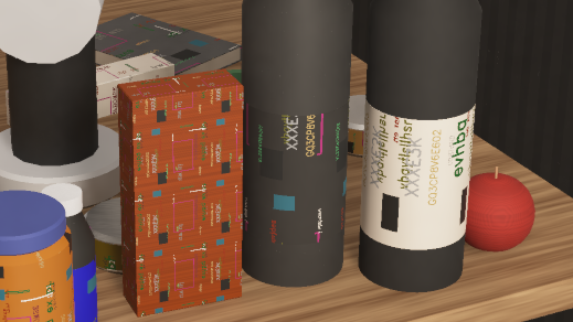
### How much distance separates the camera from the jar @ column 17, row 299? Give it in centimetres. Just the number.
104.2

### How much distance separates the camera from the bottle @ column 420, row 114? Give it in centimetres. Just the number.
119.1

### How much distance separates the camera from pixel column 44, row 73? Give it in centimetres. Just the number.
134.3

### How much distance separates the camera from pixel column 184, row 156? Give it in centimetres. Just the number.
116.9

### How much distance separates the camera from pixel column 205, row 6? Give it in centimetres. Just the number.
188.6

### How much distance separates the camera from pixel column 308, row 133? Give it in centimetres. Just the number.
120.4

### Estimate how far the bottle @ column 420, row 114 lies from the jar @ column 17, row 299 in the physical scene. Give it in centimetres. Just the number.
35.1

### is the camera less than 91 centimeters away from pixel column 437, row 245
True or false?
False

